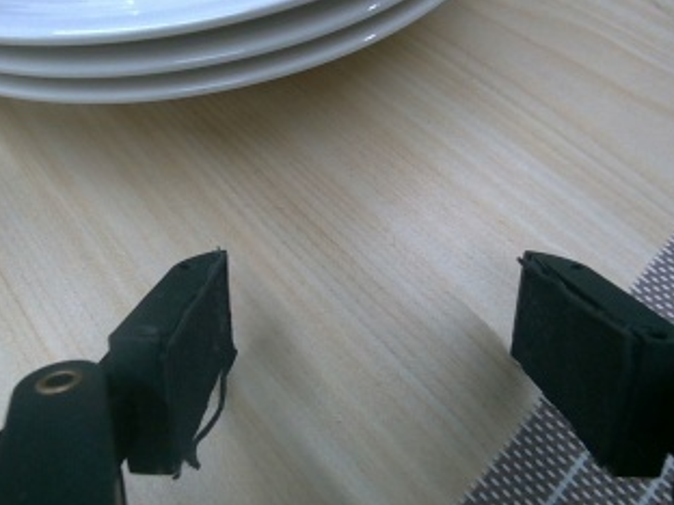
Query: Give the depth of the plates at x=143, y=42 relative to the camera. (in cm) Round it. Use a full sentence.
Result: From where the picture was taken, the plates at x=143, y=42 is about 9 cm away.
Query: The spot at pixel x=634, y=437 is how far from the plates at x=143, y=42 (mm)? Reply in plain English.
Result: Straight-line distance, the plates at x=143, y=42 to the spot at pixel x=634, y=437: 110 mm.
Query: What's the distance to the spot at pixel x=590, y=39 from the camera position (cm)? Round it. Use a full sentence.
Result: The range from the camera to the spot at pixel x=590, y=39 is 16 cm.
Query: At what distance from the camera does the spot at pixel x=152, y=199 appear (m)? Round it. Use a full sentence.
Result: The spot at pixel x=152, y=199 lies at roughly 0.13 m from the camera.
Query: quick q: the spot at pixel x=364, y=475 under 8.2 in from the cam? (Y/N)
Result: Y
